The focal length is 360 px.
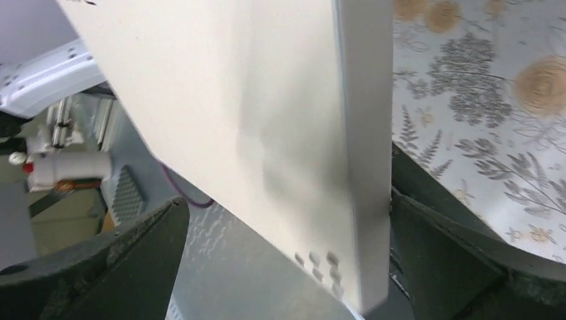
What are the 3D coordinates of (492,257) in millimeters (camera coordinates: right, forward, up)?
(47, 79, -22)

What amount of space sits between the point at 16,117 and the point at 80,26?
35.7cm

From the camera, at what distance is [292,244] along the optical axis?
201mm

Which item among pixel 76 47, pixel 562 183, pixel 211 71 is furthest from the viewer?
pixel 76 47

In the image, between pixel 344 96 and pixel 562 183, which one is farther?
pixel 562 183

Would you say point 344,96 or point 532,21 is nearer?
point 344,96

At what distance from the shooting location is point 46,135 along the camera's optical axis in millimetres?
1321

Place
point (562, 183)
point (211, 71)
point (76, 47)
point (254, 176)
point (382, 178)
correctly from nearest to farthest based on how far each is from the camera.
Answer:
point (382, 178)
point (211, 71)
point (254, 176)
point (562, 183)
point (76, 47)

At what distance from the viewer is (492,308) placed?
0.238 ft

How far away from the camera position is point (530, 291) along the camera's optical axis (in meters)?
0.061

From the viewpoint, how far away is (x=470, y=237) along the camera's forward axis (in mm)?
94

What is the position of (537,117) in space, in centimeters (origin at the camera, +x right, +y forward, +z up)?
(19.2, 26.2, 3.2)

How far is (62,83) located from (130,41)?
13.79 inches

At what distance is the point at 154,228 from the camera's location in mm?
113

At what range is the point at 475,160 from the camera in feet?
0.966

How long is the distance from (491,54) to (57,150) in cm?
141.4

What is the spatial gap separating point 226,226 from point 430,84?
14.15 inches

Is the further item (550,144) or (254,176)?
(550,144)

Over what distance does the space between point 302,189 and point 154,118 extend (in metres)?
0.152

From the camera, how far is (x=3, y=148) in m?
1.236

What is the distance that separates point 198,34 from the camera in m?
0.148

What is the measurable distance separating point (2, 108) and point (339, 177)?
549mm

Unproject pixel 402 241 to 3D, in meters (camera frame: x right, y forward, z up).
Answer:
(0.045, 0.133, -0.030)
